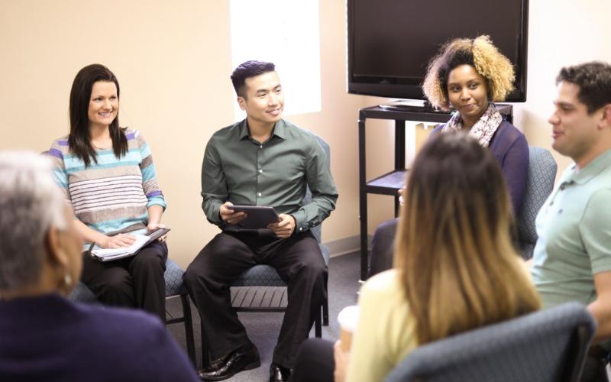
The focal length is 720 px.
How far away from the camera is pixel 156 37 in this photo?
12.2 ft

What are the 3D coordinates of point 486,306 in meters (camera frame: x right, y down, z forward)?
(0.33, 0.21, 1.29)

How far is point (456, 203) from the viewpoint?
126cm

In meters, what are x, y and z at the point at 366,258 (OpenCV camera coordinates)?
(0.34, 0.37, 3.96)

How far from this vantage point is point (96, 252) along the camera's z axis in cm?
284

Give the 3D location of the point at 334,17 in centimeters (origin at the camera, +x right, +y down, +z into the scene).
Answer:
(17, -105, 432)

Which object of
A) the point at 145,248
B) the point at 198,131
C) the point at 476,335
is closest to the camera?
the point at 476,335

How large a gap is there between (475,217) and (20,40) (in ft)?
9.10

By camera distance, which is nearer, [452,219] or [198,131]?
[452,219]

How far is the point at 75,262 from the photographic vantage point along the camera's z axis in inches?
50.3

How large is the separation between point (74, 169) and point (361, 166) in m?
1.57

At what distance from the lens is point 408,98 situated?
12.3 feet

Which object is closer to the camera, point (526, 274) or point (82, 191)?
point (526, 274)

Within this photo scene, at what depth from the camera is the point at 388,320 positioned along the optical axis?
4.35ft

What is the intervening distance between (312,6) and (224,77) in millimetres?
746

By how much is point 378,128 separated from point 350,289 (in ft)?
3.56

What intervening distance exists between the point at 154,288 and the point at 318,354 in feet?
3.96

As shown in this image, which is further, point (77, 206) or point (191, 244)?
point (191, 244)

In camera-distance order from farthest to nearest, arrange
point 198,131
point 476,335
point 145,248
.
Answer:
point 198,131
point 145,248
point 476,335

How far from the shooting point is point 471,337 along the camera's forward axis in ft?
3.84

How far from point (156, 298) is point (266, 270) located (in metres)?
0.47

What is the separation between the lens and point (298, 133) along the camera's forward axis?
324cm

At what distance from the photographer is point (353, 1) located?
3891 mm
